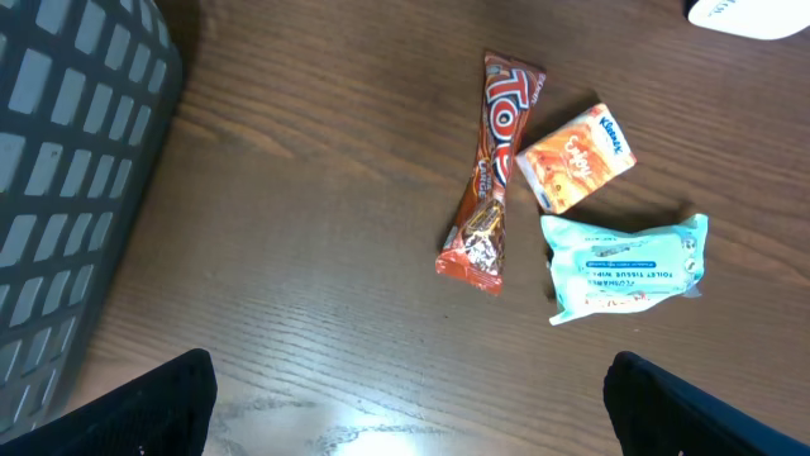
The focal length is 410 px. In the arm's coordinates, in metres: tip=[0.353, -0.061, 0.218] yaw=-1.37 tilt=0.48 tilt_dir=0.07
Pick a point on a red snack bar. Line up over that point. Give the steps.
Red snack bar: pixel (471, 257)
Spot straight below the gripper: (386, 276)
Offset right in the picture ~ 0.061 m
Offset up in the picture ~ 0.016 m
Picture right, in the arm's axes = (cos(yaw), sin(yaw)) = (cos(-1.37), sin(-1.37)) = (0.199, -0.980)
Picture up, in the arm's axes = (-sin(yaw), cos(yaw)) = (0.980, 0.199)
Move = offset right * picture right + offset up * picture up = 0.061 * (0.199, -0.980) + 0.016 * (0.980, 0.199) = (0.028, -0.057) m
New position = tip + move = (0.353, -0.061) + (0.028, -0.057) = (0.381, -0.118) m
Distance to move = sqrt(0.028**2 + (-0.057)**2) = 0.064 m
Already lined up (within 0.02 m)? 0.064 >= 0.02, so no
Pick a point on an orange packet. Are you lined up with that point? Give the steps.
Orange packet: pixel (570, 164)
Spot straight below the gripper: (386, 276)
Offset right in the picture ~ 0.131 m
Offset up in the picture ~ 0.084 m
Picture right, in the arm's axes = (cos(yaw), sin(yaw)) = (cos(-1.37), sin(-1.37)) = (0.199, -0.980)
Picture up, in the arm's axes = (-sin(yaw), cos(yaw)) = (0.980, 0.199)
Move = offset right * picture right + offset up * picture up = 0.131 * (0.199, -0.980) + 0.084 * (0.980, 0.199) = (0.108, -0.112) m
New position = tip + move = (0.353, -0.061) + (0.108, -0.112) = (0.461, -0.173) m
Distance to move = sqrt(0.108**2 + (-0.112)**2) = 0.156 m
Lined up (within 0.02 m)? 0.156 >= 0.02, so no
